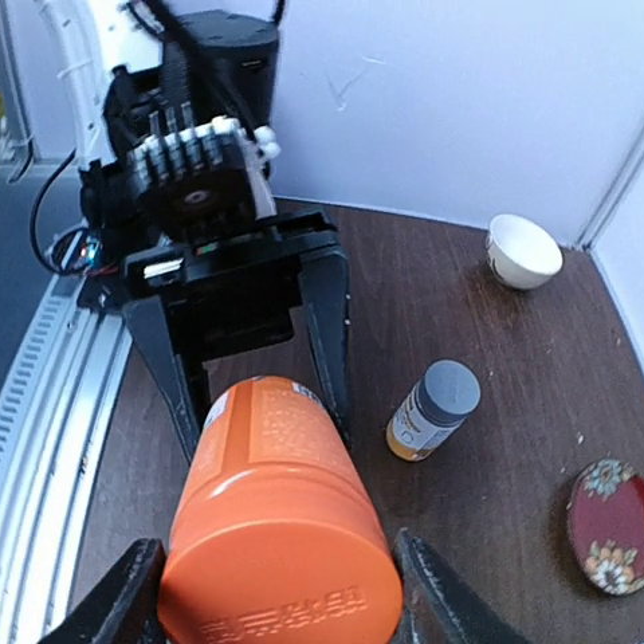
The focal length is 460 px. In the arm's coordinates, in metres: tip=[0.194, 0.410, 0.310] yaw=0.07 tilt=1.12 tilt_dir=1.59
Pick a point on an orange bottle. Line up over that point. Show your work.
Orange bottle: pixel (279, 560)
Going straight down, the gripper lands at: (279, 562)
Gap right in the picture ≈ -0.002 m
Gap up in the picture ≈ -0.003 m
Picture right, in the arm's axes = (cos(yaw), sin(yaw)) = (cos(0.07), sin(0.07)) = (0.998, 0.070)
Picture up, in the arm's axes = (-sin(yaw), cos(yaw)) = (-0.070, 0.998)
Move = gap right * picture right + gap up * picture up = -0.002 * (0.998, 0.070) + (-0.003) * (-0.070, 0.998) = (-0.002, -0.003) m
Goal = tip + move = (0.194, 0.410) + (-0.002, -0.003) = (0.192, 0.407) m
Distance to move = sqrt((-0.002)^2 + (-0.003)^2) = 0.004 m
Lined up to begin with (within 0.02 m)? 0.004 < 0.02, so yes
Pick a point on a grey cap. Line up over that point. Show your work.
Grey cap: pixel (448, 389)
Going straight down, the gripper lands at: (279, 562)
Gap right in the picture ≈ 0.159 m
Gap up in the picture ≈ 0.162 m
Picture right, in the arm's axes = (cos(yaw), sin(yaw)) = (cos(0.07), sin(0.07)) = (0.998, 0.070)
Picture up, in the arm's axes = (-sin(yaw), cos(yaw)) = (-0.070, 0.998)
Move = gap right * picture right + gap up * picture up = 0.159 * (0.998, 0.070) + 0.162 * (-0.070, 0.998) = (0.147, 0.173) m
Goal = tip + move = (0.194, 0.410) + (0.147, 0.173) = (0.341, 0.583) m
Distance to move = sqrt(0.147^2 + 0.173^2) = 0.227 m
Lined up to begin with (within 0.02 m)? 0.227 >= 0.02, so no
